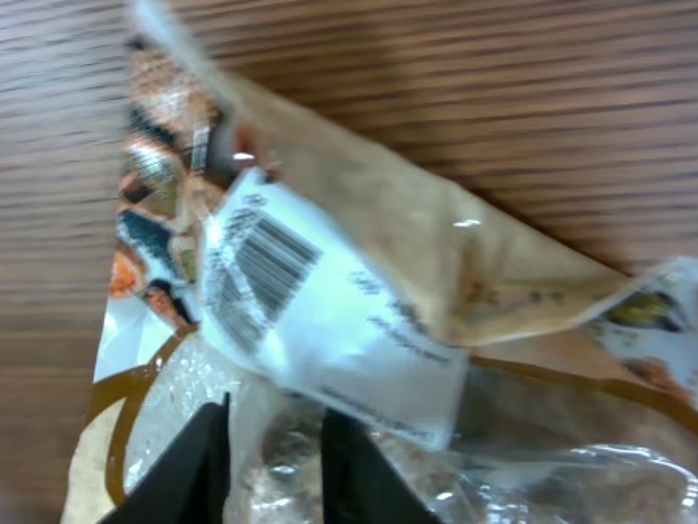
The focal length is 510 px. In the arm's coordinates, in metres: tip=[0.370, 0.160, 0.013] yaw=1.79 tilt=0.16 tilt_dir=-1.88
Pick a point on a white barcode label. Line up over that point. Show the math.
White barcode label: pixel (307, 320)
Going straight down, the gripper lands at: (277, 407)
Error right in the image ≈ 0.006 m
Error up in the image ≈ 0.020 m
Image right, in the arm's axes = (cos(yaw), sin(yaw)) = (cos(1.79), sin(1.79)) = (-0.217, 0.976)
Image up, in the arm's axes = (-sin(yaw), cos(yaw)) = (-0.976, -0.217)
Move = error right × image right + error up × image up = 0.006 × (-0.217, 0.976) + 0.020 × (-0.976, -0.217) = (-0.021, 0.002) m
Target = tip + move = (0.370, 0.160) + (-0.021, 0.002) = (0.349, 0.162) m
Length of the move = √((-0.021)² + 0.002²) = 0.021 m
Lined up already (within 0.02 m)? 0.021 ≥ 0.02, so no
